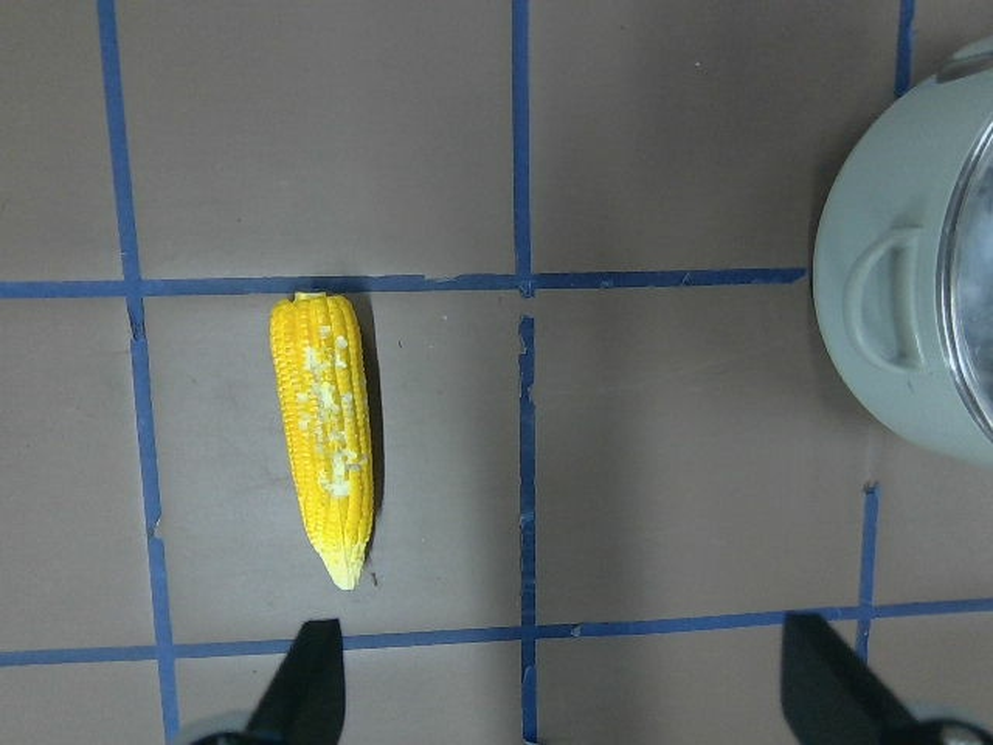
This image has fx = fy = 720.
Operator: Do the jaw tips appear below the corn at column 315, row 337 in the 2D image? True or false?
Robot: True.
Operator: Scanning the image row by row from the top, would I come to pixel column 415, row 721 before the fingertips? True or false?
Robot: False.
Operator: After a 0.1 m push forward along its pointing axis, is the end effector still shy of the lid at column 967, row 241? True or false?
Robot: true
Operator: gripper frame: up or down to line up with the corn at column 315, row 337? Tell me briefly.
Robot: Go up.
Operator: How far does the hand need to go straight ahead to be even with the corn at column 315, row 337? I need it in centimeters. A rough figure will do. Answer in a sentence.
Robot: Only counting the approach direction, the corn at column 315, row 337 is forward of the fingertip plane by 25 cm.
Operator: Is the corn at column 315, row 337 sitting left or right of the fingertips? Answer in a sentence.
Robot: The corn at column 315, row 337 is positioned to the gripper's left.
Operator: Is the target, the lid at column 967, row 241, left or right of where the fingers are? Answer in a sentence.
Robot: Relative to the gripper, the lid at column 967, row 241 is on the right.
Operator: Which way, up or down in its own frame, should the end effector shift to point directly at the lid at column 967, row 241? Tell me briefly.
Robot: Move up.
